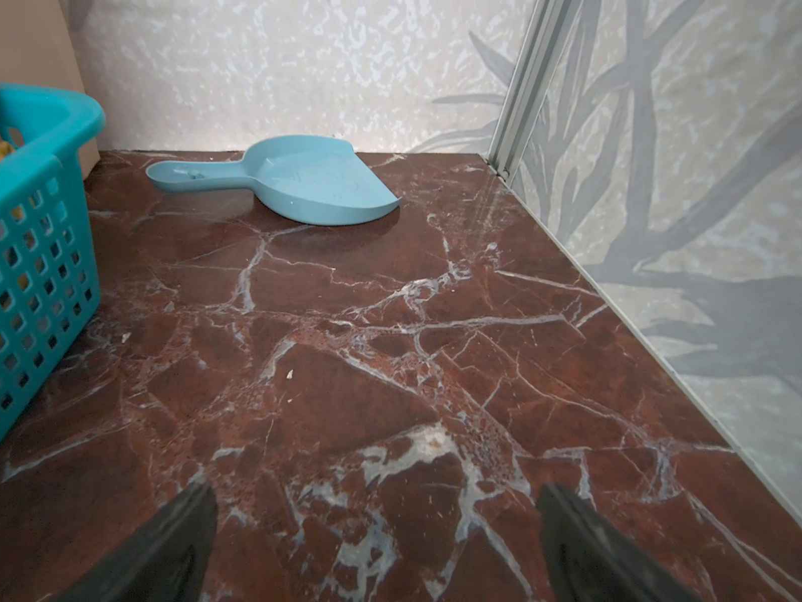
**Tell me which way, left or right, the TCP should go for the blue dustpan. Answer in a sentence.**
For the blue dustpan, it's left.

**How far laterally do the gripper fingers have to travel to be aligned with the basket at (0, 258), in cm? Tell me briefly.**
Maybe 14.6 cm left.

**What advance is still needed to bring the fingertips level with the blue dustpan, in cm? Tell me briefly.**
About 29.6 cm.

**Say the depth of the basket. In cm, please. Answer in a sentence.**
It's 13.0 cm away.

